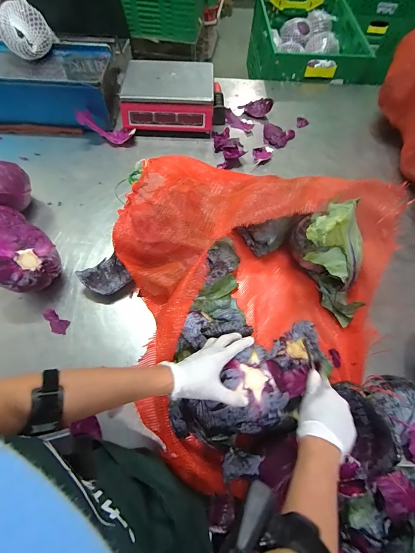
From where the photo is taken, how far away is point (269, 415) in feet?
1.576

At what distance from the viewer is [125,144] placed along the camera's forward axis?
95.9 cm

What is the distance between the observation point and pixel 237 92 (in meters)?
1.102

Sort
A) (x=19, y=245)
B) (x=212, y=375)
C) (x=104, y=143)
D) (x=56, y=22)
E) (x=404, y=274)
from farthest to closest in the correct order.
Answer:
(x=56, y=22), (x=104, y=143), (x=404, y=274), (x=19, y=245), (x=212, y=375)

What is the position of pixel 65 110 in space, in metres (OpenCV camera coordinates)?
(-0.449, -0.528, 0.931)

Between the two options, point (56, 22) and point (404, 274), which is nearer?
point (404, 274)

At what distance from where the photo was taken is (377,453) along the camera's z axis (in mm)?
513

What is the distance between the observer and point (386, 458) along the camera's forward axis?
48.8 cm

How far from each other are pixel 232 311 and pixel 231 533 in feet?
1.446

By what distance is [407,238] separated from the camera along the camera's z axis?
809 millimetres

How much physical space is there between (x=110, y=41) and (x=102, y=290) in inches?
34.48

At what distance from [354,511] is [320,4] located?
1.992 meters

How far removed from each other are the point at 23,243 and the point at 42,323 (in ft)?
0.620

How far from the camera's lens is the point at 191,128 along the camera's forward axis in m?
0.966

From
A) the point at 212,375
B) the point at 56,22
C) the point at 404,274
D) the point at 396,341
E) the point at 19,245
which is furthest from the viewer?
the point at 56,22

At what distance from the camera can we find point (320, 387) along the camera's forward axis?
1.612 feet

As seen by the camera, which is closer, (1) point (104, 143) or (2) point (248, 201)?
(2) point (248, 201)

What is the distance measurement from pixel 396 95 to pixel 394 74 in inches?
2.91

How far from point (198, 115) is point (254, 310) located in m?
0.661

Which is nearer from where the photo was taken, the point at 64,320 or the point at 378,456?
the point at 378,456

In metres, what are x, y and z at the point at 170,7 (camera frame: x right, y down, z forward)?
(-0.226, -1.637, 1.781)

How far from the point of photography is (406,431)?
0.560 m

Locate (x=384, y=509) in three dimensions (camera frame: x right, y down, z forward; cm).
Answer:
(38.7, 51.2, 64.3)
